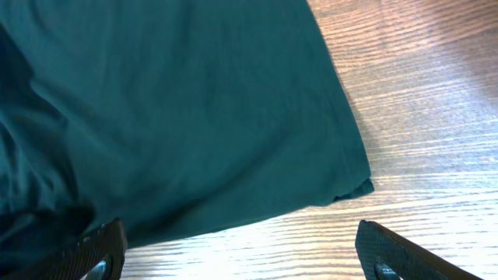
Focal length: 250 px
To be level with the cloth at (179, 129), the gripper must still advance 174mm.
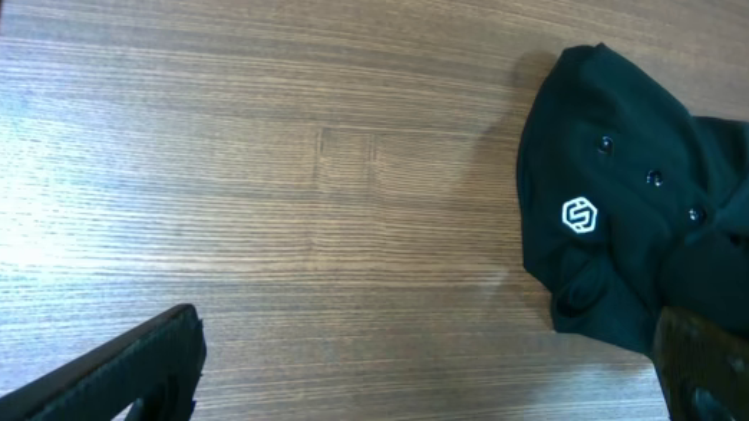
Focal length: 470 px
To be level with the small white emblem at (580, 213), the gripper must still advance 185mm.
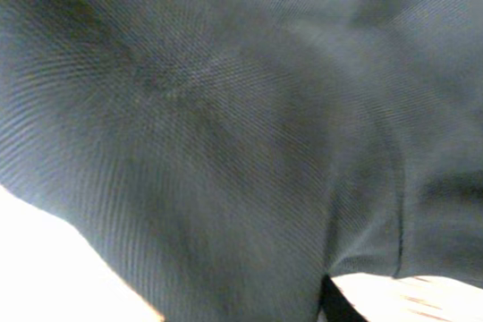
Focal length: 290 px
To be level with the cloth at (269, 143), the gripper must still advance 19mm.
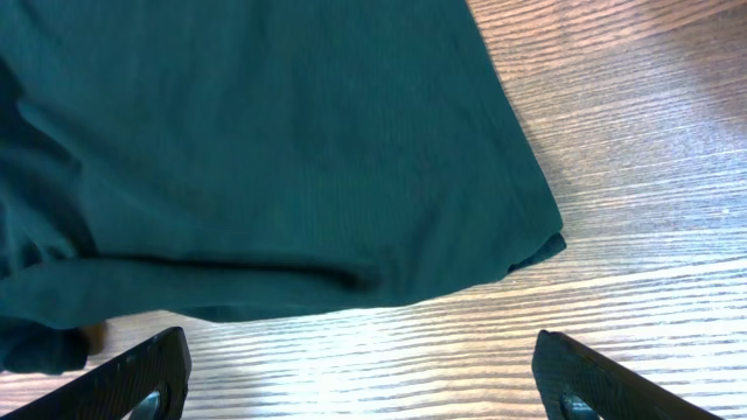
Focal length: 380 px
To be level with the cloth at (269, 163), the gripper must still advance 172mm.
